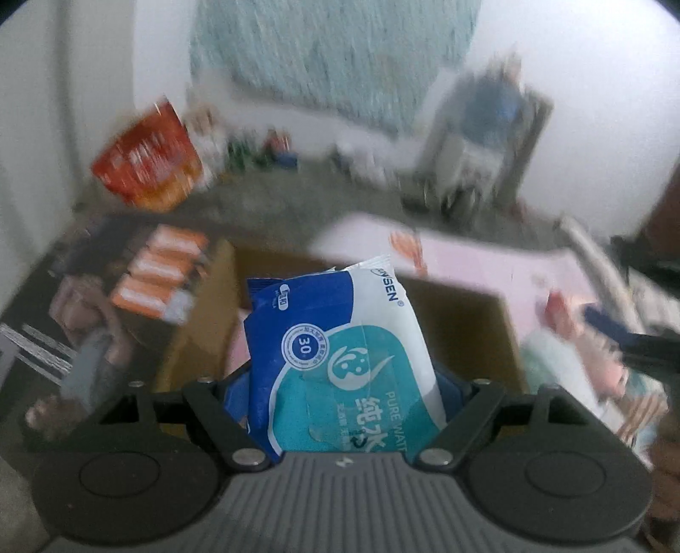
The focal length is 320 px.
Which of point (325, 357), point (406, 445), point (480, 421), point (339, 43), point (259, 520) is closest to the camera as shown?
point (259, 520)

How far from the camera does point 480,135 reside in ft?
4.586

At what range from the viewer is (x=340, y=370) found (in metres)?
0.116

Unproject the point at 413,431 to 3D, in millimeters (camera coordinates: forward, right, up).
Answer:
(101, 24, -50)

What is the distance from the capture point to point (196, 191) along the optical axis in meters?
1.296

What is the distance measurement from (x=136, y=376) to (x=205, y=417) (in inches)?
13.52

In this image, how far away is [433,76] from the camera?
4.473 feet

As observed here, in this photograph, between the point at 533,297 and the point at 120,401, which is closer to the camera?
the point at 120,401

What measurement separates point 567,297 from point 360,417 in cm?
53.0

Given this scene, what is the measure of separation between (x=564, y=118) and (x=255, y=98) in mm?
1808

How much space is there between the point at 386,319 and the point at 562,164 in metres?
2.169

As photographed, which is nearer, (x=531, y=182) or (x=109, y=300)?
(x=109, y=300)

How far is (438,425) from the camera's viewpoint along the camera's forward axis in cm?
10.1

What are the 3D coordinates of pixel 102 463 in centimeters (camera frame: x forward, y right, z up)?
(4.5, -5.2, -3.8)

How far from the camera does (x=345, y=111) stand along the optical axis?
5.010ft

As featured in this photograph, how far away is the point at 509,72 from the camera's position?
1139mm

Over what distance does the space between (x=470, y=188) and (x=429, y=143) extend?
0.419 meters

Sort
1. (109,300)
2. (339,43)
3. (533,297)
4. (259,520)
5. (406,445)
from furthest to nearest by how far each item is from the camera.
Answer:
(339,43), (533,297), (109,300), (406,445), (259,520)

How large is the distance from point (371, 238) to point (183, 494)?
516mm

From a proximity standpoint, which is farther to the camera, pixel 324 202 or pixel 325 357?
pixel 324 202

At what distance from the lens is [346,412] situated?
107 mm

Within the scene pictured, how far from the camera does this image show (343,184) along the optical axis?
1.561m

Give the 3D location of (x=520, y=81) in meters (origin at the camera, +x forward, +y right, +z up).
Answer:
(1.258, 0.961, 1.126)
